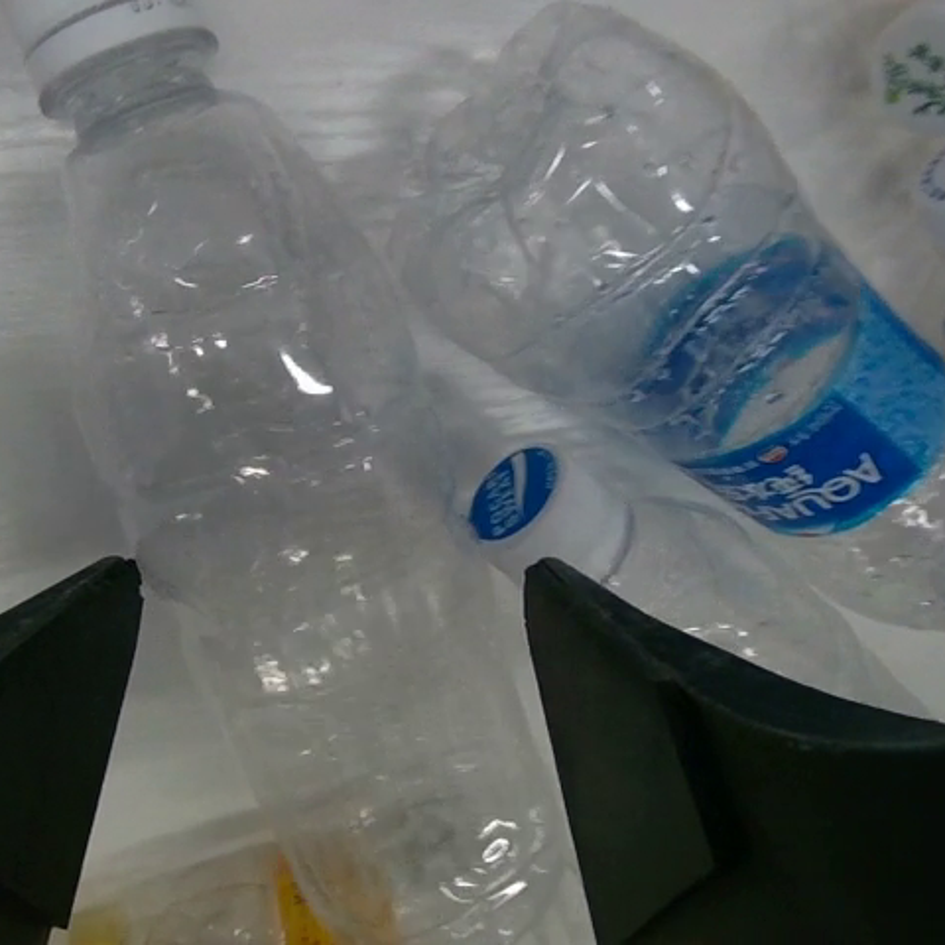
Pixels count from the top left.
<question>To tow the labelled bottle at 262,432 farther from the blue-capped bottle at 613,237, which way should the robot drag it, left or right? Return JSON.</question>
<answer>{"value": "left"}</answer>
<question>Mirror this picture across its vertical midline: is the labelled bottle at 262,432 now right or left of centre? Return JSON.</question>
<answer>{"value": "right"}</answer>
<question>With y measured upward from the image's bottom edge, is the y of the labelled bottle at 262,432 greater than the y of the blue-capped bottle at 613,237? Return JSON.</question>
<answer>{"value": "no"}</answer>
